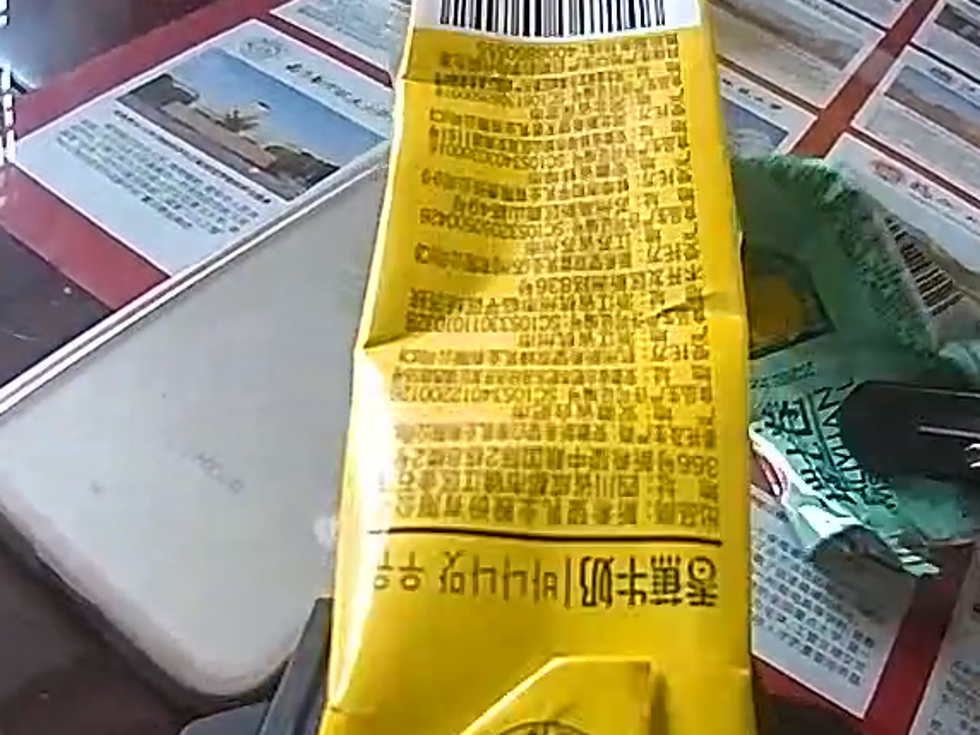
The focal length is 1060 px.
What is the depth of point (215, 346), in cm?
19.2
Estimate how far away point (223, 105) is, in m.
0.27
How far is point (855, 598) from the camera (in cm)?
20.3
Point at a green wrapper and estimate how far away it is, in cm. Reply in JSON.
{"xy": [859, 338], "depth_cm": 20.2}
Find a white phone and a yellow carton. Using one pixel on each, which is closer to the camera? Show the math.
White phone: pixel (173, 458), depth ≈ 17.3 cm
Yellow carton: pixel (542, 424), depth ≈ 9.6 cm
Comparison: 9.6 < 17.3
Closer to the camera: yellow carton
